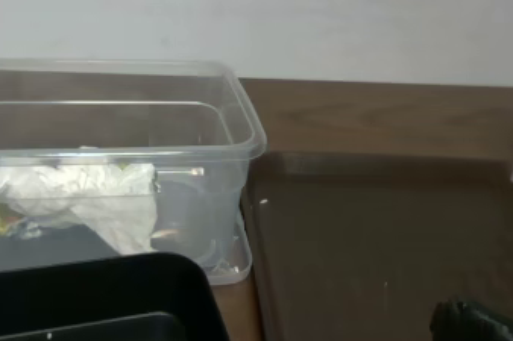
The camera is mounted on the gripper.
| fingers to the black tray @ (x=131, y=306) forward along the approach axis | 0.150 metres |
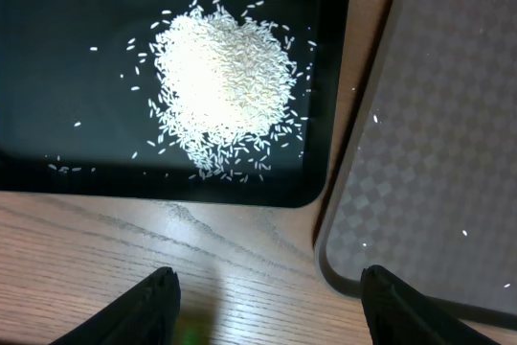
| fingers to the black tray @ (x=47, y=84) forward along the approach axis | 0.172 metres |
